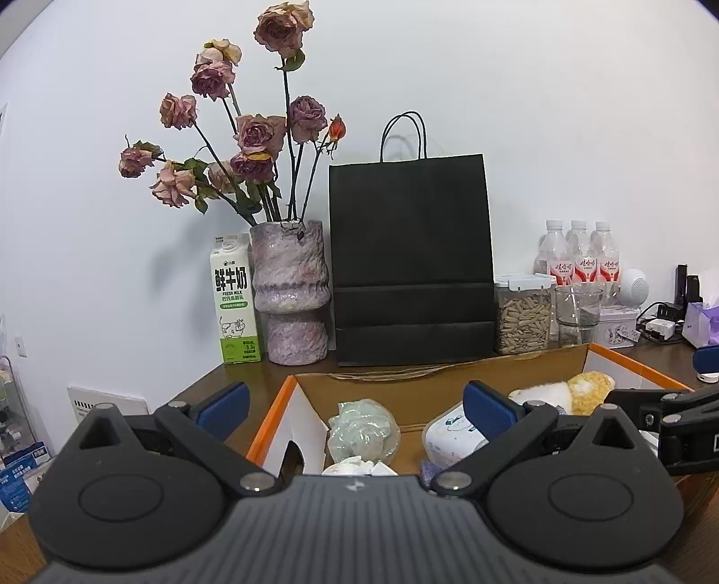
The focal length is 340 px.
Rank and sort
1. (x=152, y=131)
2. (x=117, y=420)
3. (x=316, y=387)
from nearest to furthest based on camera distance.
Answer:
1. (x=117, y=420)
2. (x=316, y=387)
3. (x=152, y=131)

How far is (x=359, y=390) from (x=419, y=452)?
0.277ft

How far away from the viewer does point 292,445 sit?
23.5 centimetres

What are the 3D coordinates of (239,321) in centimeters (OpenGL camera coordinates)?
(-21.1, -3.8, -58.1)

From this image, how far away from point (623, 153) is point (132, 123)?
1.213m

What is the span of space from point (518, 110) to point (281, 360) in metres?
0.678

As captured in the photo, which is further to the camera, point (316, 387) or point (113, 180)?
point (113, 180)

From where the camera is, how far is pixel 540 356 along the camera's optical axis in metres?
0.314

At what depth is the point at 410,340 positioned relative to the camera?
52.7 centimetres

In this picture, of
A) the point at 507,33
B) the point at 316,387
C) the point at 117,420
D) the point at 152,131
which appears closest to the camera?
the point at 117,420

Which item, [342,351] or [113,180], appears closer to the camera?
[342,351]

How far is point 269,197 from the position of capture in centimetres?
51.0

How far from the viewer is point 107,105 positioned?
0.650m

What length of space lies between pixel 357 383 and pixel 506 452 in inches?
10.14

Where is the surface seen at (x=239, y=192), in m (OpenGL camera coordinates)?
(-0.198, 0.185, -0.524)

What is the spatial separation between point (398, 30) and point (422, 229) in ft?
1.564

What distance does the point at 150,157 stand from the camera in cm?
46.7

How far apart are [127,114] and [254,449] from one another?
3.091 ft

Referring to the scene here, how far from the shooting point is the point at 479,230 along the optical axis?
1.602 feet

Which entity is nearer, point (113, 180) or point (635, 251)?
point (635, 251)

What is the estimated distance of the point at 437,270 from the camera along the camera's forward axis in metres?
0.511

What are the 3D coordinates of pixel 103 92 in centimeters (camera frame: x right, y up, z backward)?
(-76.7, 63.3, -64.4)

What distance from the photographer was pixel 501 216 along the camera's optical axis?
0.592 meters
